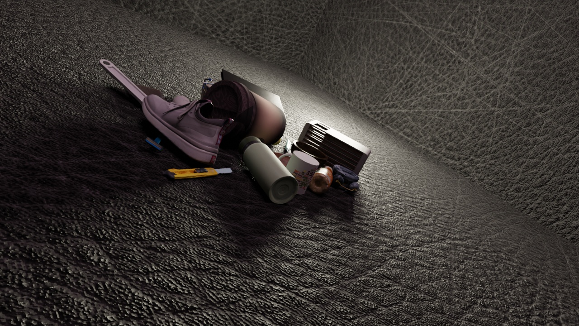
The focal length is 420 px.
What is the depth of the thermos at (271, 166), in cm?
102.8
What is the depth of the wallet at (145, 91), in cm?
119.7
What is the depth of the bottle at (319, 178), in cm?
119.4
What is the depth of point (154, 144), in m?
0.944
